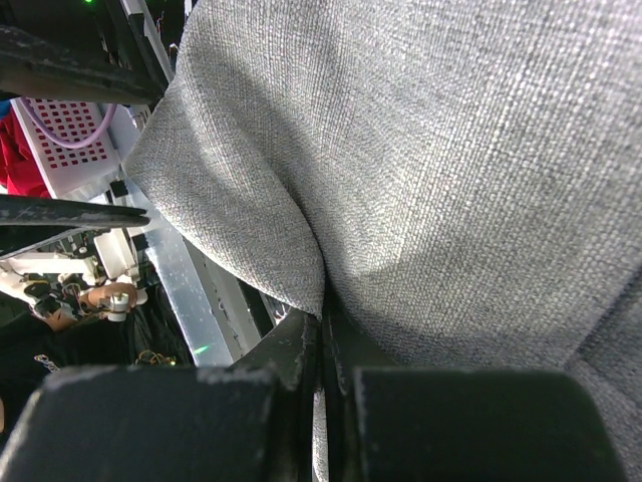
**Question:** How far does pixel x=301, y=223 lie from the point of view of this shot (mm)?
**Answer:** 123

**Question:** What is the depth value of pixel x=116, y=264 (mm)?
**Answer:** 921

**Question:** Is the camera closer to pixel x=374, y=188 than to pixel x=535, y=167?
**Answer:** No.

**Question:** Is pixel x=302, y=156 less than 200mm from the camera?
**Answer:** Yes.

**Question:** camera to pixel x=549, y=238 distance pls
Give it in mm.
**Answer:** 66

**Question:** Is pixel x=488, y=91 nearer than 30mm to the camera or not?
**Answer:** No.

